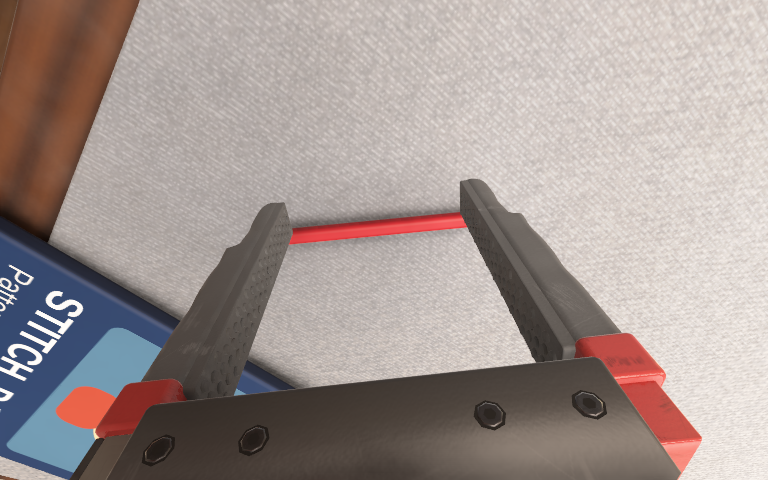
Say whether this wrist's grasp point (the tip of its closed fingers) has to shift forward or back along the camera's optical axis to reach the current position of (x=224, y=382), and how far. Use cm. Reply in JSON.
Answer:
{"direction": "back", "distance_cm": 7.6}

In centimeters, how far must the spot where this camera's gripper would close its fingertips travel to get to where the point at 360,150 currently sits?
5.9

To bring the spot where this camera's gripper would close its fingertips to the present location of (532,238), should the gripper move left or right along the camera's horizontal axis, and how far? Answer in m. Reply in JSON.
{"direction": "right", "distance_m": 0.052}

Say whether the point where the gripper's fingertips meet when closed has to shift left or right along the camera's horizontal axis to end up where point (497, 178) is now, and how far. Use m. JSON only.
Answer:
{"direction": "right", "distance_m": 0.077}

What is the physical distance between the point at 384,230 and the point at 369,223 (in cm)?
1.1

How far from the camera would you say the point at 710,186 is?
0.23 metres

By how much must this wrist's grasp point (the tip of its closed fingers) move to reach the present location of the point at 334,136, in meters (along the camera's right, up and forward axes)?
(-0.024, 0.045, 0.039)

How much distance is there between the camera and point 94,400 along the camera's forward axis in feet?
0.97

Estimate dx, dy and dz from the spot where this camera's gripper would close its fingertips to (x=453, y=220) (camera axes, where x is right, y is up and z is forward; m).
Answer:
(0.049, -0.003, 0.060)

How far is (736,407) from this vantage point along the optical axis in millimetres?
368

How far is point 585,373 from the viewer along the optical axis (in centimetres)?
5.9

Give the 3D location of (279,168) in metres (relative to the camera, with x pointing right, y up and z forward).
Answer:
(-0.063, 0.043, 0.215)

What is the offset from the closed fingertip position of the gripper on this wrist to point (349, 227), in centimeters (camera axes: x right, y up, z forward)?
(-1.8, -0.7, 6.1)

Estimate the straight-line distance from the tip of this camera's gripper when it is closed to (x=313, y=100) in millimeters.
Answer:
76

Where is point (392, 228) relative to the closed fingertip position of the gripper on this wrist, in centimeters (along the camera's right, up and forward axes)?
(1.0, -0.8, 6.1)

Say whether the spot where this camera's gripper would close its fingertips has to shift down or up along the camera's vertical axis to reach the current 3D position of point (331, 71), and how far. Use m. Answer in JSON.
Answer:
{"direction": "up", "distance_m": 0.074}

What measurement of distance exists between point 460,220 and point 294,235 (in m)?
0.11

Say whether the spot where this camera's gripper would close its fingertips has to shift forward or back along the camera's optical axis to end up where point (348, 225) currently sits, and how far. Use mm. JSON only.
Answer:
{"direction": "forward", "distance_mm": 62}

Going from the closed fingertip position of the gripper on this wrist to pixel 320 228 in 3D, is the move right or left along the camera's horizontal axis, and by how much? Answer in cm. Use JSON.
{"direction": "left", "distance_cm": 3.6}
